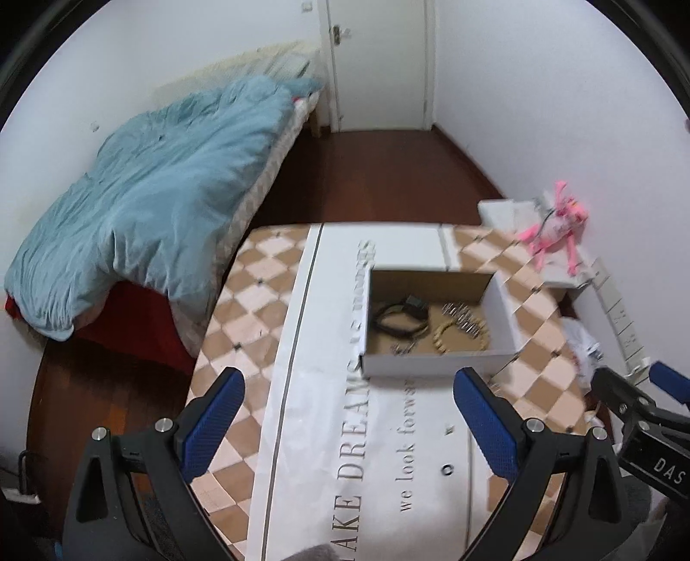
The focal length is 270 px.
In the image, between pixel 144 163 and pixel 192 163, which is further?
pixel 144 163

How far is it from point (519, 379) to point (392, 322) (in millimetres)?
201

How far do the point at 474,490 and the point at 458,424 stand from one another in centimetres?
8.7

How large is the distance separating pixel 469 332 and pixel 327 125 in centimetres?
238.1

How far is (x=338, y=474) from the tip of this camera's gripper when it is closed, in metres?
0.20

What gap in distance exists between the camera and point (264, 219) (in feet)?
4.27

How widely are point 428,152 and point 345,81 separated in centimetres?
96.2

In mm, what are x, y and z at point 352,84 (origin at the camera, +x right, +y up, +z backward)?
(47, 1777, -1738)

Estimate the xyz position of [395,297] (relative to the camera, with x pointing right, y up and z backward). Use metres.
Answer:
(0.069, -0.006, -0.371)

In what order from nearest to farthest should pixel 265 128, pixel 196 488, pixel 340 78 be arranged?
1. pixel 196 488
2. pixel 265 128
3. pixel 340 78

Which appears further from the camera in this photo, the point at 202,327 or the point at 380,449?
the point at 202,327

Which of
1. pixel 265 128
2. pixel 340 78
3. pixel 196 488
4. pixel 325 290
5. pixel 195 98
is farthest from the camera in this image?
pixel 340 78

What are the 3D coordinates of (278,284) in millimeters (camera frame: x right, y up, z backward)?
(-110, 15, -419)

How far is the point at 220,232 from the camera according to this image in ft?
1.55

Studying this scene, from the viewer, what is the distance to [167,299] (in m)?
0.41

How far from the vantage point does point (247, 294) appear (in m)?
0.41

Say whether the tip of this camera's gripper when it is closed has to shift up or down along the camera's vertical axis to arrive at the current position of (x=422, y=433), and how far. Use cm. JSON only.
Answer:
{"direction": "down", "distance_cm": 12.6}

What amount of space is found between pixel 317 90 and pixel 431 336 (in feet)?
6.56

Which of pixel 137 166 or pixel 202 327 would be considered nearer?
pixel 202 327

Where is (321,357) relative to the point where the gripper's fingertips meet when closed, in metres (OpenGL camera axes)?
(-0.032, -0.048, -0.207)

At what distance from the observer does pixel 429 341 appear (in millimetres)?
339

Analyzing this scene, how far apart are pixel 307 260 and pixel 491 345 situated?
1.053ft

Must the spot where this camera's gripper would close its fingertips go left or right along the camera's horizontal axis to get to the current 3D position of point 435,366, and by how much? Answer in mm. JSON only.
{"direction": "right", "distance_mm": 97}

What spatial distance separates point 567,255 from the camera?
27.91 inches

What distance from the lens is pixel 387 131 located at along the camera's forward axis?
6.740ft

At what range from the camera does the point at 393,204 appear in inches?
51.50

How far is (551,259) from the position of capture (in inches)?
29.36
